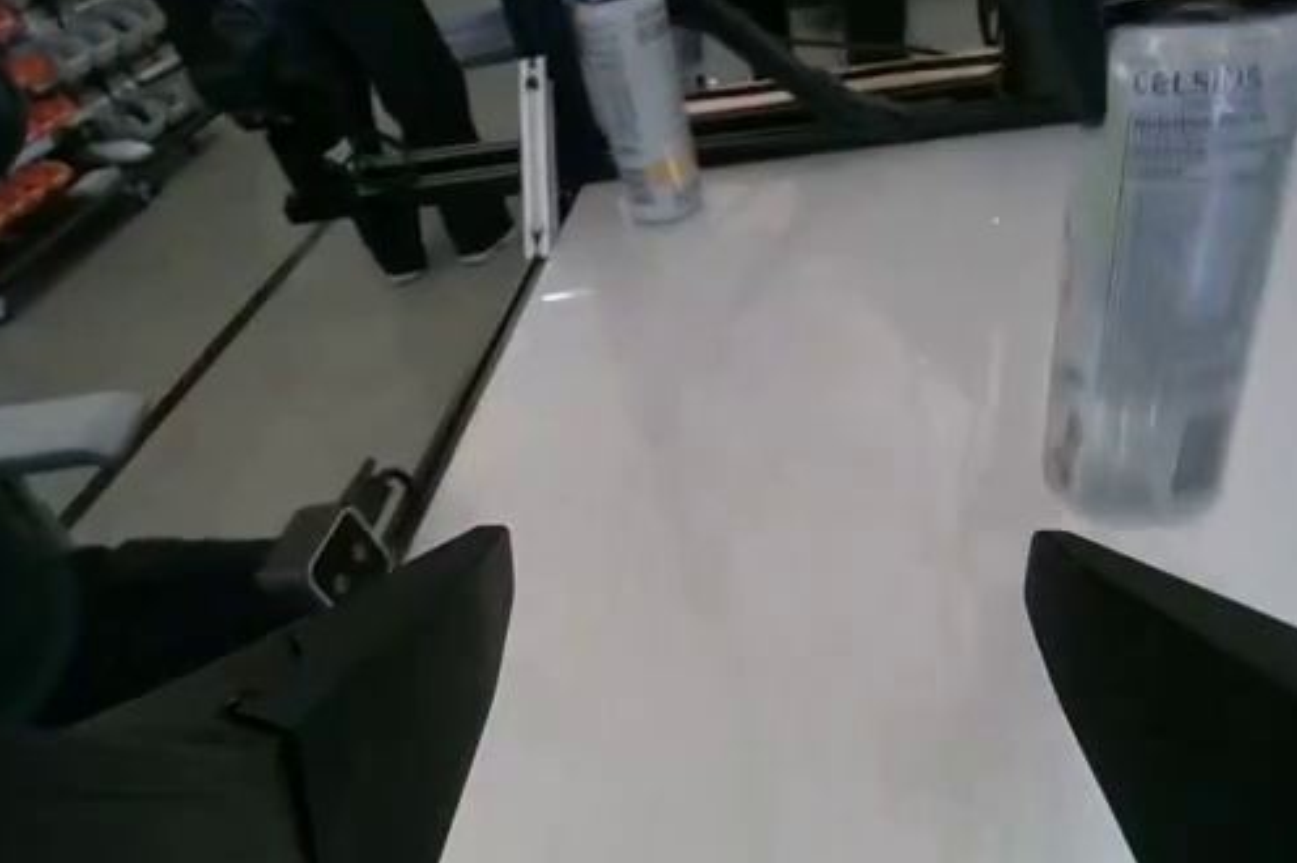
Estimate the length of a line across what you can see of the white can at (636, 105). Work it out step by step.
Real size ≈ 6.3 cm
Edge pixels: (594, 114), (684, 97)
Size in pixels = √((684 - 594)² + (114 - 97)²) = 92 px
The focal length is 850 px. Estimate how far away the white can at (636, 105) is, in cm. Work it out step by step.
Depth = focal length × real size / size in pixels = 850 × 6.3 / 92 = 58.2 cm
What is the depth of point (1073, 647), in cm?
9.6
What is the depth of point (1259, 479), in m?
0.35
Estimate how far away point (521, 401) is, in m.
0.50
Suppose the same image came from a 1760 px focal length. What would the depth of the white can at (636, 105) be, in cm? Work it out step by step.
Depth = focal length × real size / size in pixels = 1760 × 6.3 / 92 = 120.5 cm
